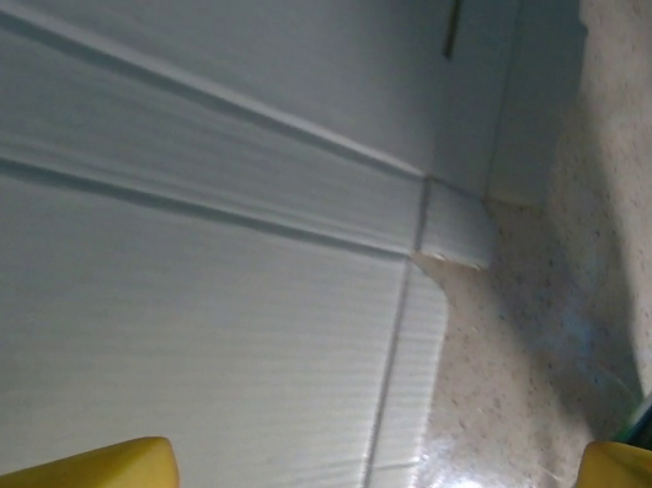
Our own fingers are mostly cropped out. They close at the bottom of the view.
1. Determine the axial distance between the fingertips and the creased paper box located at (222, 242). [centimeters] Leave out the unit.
5.8
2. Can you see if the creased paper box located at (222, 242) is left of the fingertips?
yep
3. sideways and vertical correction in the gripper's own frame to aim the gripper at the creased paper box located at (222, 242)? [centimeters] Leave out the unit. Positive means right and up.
[-4.4, 2.4]
